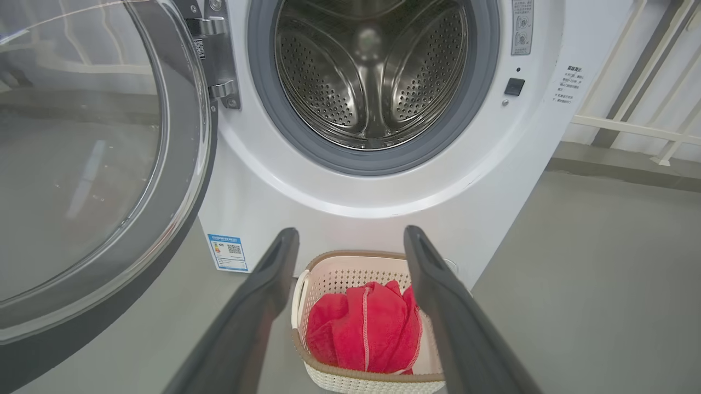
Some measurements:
From the viewpoint of this photo, the spot at (590, 27) is 12.0 in away.
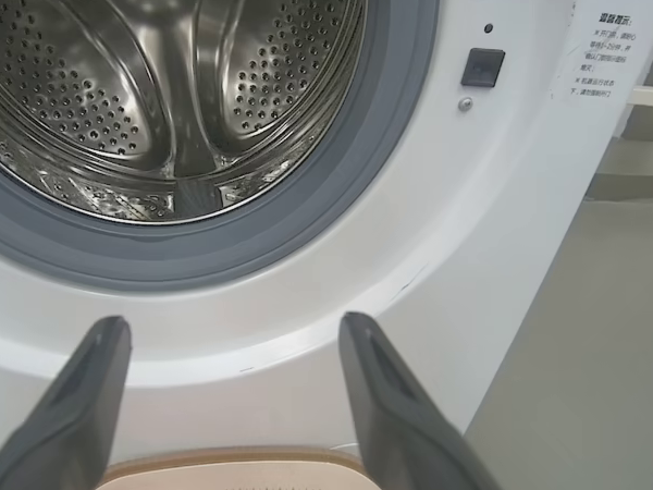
From the viewpoint of this photo, the spot at (542, 3) is 12.5 in away.
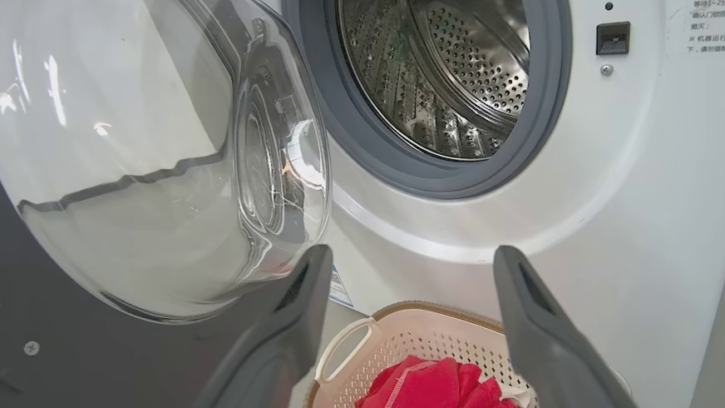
From the viewpoint of this photo, the spot at (438, 234) is 20.2 in away.
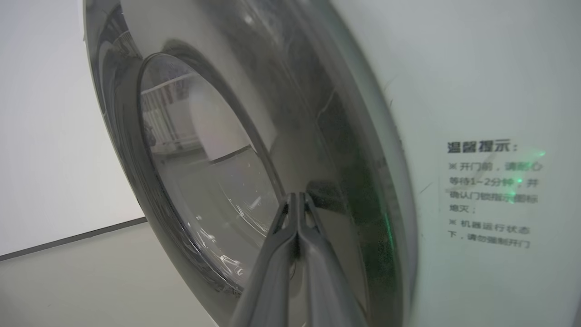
From the viewpoint of this photo, the spot at (95, 281) is 34.0 in away.
